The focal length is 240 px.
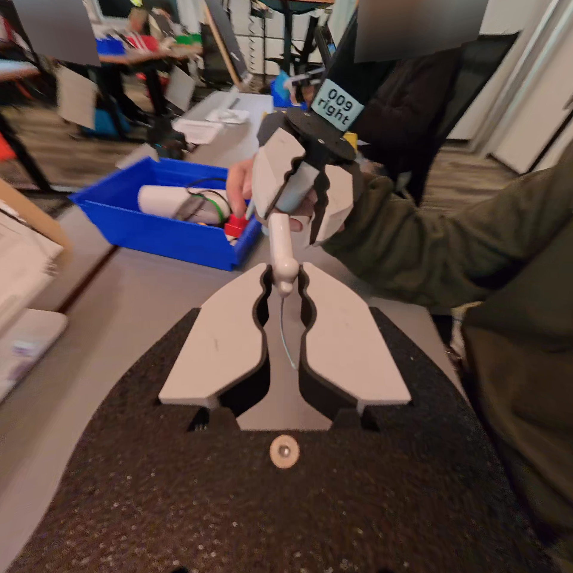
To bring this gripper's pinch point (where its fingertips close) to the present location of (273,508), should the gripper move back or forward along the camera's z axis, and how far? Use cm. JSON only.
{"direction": "back", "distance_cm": 10.1}

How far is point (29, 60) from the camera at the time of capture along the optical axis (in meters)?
3.15

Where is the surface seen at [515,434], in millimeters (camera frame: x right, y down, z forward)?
(254, 164, 266)

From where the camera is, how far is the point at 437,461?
5.1 cm

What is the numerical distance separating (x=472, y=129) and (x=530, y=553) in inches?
181.29

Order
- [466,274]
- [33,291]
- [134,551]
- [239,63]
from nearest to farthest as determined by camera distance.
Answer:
[134,551]
[33,291]
[466,274]
[239,63]

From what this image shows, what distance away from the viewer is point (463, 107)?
2.834 feet

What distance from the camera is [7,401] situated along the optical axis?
283 millimetres

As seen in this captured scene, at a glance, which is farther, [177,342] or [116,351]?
[116,351]

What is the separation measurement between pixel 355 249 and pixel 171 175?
18.22 inches

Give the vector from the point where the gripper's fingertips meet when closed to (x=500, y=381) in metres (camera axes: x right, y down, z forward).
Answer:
(0.277, 0.133, 0.167)

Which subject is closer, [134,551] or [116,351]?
[134,551]

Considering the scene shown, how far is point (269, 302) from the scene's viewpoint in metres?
0.41

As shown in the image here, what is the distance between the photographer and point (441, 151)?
3214mm

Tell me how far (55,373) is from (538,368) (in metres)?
0.60

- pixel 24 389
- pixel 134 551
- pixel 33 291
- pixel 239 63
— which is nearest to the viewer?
pixel 134 551

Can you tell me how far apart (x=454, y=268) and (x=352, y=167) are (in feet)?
0.85

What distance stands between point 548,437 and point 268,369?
0.38m

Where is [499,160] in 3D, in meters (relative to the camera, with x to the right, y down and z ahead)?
(2.650, -1.571, 2.988)

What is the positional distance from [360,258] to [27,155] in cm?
257.5

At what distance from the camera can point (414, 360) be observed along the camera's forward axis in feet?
0.24

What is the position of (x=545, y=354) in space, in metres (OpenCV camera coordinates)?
(0.314, 0.082, 0.291)

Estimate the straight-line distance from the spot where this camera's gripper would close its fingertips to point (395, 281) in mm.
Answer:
310

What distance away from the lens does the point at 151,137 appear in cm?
67.1

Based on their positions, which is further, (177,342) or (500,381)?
(500,381)

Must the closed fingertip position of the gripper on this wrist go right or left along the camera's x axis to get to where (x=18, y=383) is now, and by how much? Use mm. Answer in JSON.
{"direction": "left", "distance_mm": 331}

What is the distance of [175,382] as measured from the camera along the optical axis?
0.07 m
